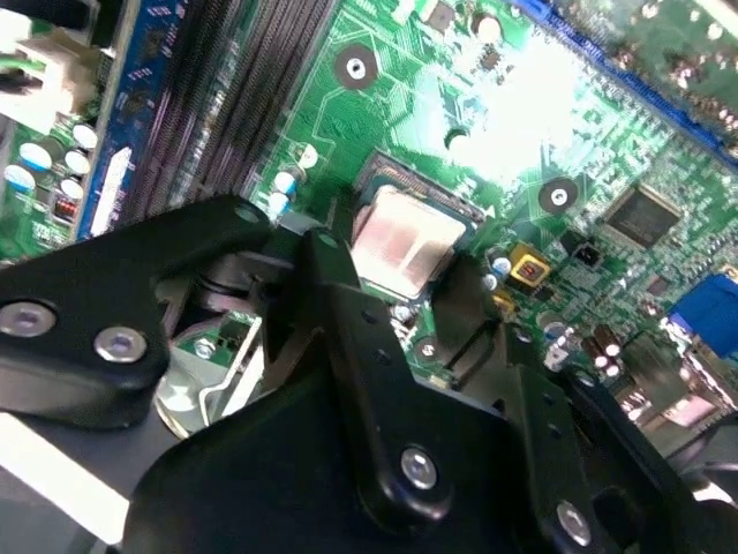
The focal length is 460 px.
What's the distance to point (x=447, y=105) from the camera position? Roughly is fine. about 5 inches
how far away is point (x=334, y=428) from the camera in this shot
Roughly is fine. about 3 inches
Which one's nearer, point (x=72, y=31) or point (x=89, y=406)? point (x=89, y=406)
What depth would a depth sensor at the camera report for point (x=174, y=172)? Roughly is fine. about 5 inches
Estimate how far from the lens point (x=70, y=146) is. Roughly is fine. about 5 inches
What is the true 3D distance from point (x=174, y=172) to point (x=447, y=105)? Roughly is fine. about 3 inches
